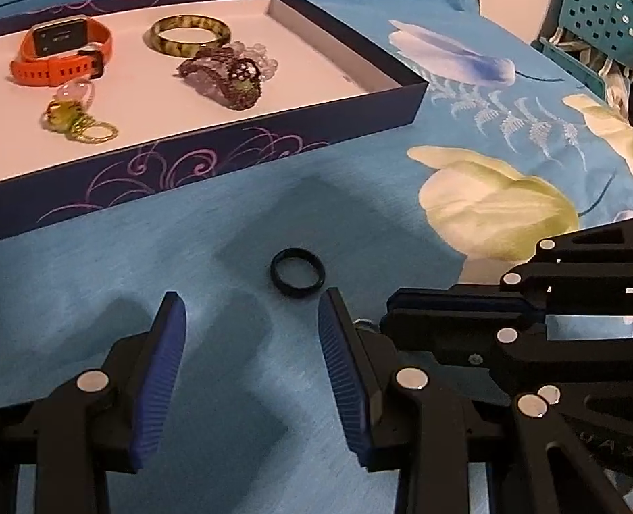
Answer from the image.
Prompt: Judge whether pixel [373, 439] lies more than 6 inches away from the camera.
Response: no

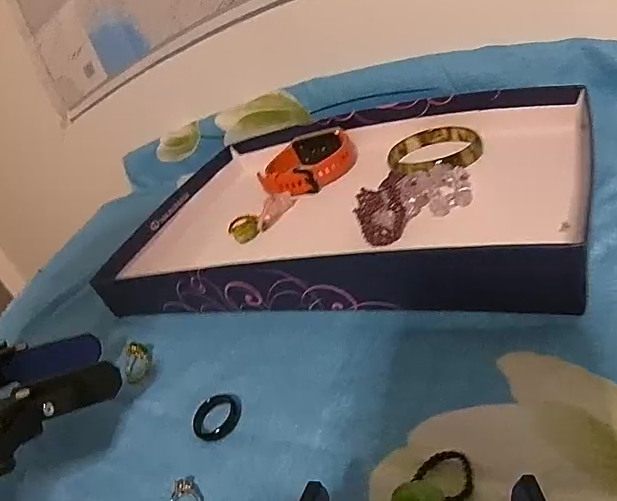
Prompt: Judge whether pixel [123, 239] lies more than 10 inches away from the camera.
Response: yes

